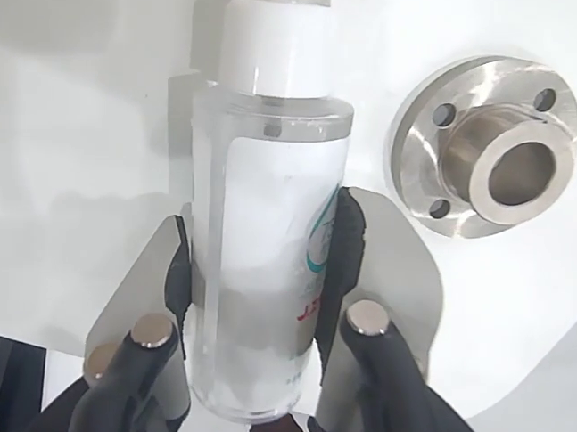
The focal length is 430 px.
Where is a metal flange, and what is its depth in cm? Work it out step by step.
Position in the image: (483, 150)
Opposite edges: (391, 147), (576, 147)
Size in the image = 576 - 391 = 185 px
Actual size: about 4.8 cm
Depth = focal length * actual size / size in the image = 430 * 4.8 / 185 = 11.2 cm
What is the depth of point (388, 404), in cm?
7.2
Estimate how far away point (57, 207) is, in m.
0.137
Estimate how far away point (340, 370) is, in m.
0.087
